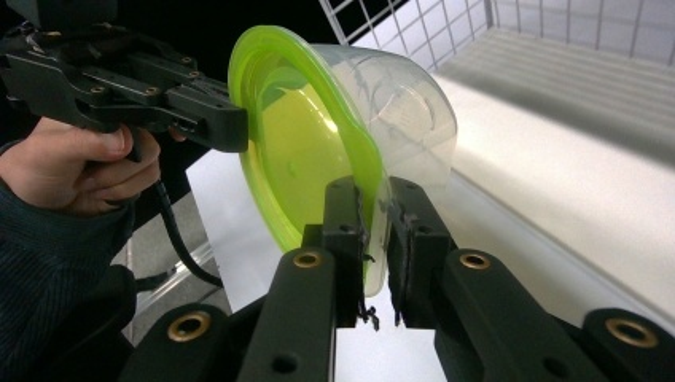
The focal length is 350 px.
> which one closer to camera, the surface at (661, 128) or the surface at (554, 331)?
Looks like the surface at (554, 331).
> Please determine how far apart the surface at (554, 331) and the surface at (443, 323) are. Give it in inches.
About 1 inch.
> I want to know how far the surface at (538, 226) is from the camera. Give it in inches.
That's 8 inches.
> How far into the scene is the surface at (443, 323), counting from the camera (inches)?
Roughly 3 inches from the viewpoint.
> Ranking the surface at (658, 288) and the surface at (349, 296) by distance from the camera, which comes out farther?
The surface at (658, 288) is farther.
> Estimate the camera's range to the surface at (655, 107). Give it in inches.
9 inches or so.
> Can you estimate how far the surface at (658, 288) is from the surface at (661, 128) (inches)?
Roughly 4 inches in a straight line.
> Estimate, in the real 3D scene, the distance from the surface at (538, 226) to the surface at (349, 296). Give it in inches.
Roughly 7 inches.
